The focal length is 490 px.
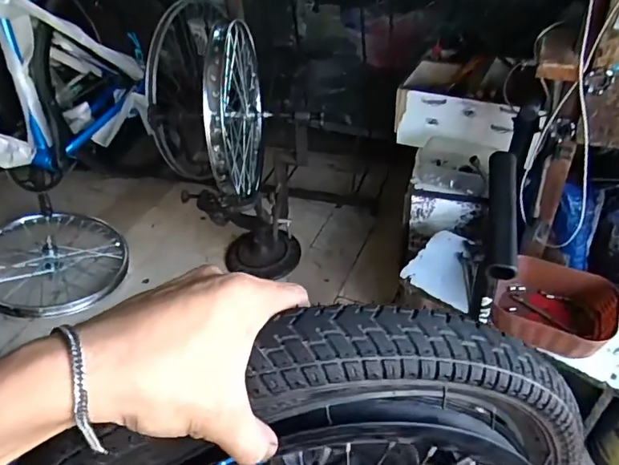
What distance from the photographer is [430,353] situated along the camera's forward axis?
0.248 m

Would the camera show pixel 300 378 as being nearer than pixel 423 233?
Yes

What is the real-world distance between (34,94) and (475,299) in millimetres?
1243

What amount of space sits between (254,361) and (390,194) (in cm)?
131.3

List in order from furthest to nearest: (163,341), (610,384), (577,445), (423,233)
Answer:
(423,233) > (610,384) > (577,445) > (163,341)

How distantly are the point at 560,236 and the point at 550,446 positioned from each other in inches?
28.11

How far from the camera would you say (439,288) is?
1.008 m

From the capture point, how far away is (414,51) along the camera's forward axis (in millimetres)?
1627

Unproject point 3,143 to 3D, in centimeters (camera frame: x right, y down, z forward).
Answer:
(-78.9, -23.1, 125.7)

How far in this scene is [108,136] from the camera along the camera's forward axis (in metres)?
1.519

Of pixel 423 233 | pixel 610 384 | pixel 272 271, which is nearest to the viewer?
pixel 610 384

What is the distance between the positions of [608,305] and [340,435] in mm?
793

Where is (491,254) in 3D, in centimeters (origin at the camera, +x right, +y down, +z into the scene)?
(20.2, 2.4, 53.8)

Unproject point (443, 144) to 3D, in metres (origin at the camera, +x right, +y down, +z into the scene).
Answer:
(0.333, -0.218, 1.208)

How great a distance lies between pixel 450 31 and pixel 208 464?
1.547m

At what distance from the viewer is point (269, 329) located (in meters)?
0.242

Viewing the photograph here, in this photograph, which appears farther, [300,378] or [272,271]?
[272,271]

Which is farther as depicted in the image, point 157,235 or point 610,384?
point 157,235

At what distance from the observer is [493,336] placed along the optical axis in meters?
0.271

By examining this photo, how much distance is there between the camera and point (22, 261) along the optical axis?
1.355 metres

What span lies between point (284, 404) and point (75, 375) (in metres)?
0.105

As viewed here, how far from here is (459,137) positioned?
1189 mm

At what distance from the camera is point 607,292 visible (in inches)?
34.17
